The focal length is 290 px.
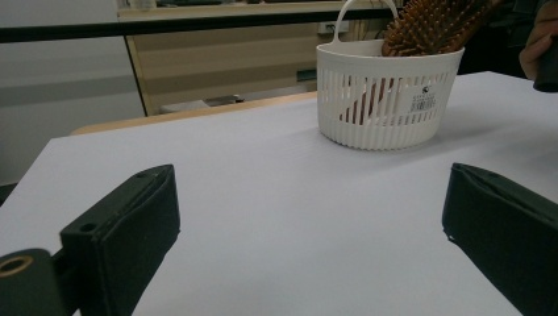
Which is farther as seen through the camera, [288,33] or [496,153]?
[288,33]

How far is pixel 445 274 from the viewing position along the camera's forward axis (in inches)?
6.94

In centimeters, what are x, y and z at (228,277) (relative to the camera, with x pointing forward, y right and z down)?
(18.0, -3.2, 7.5)

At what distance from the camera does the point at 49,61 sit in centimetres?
112.1

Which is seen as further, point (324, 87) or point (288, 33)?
point (288, 33)

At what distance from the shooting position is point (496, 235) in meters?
0.072

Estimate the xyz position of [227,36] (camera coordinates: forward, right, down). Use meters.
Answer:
(1.351, -0.249, -0.578)

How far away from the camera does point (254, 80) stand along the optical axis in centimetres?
151.4

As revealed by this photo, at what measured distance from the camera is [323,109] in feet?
1.094

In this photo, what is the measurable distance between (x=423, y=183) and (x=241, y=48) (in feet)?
4.310

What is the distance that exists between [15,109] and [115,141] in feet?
3.881

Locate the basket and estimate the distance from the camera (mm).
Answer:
[384, 99], 285 mm

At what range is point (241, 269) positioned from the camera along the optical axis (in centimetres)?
18.5

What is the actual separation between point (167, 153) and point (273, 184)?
0.458 feet

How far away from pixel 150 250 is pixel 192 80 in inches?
56.35

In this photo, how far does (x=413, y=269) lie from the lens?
0.181 meters

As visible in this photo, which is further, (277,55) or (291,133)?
(277,55)

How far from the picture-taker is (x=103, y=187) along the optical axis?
27.1 centimetres
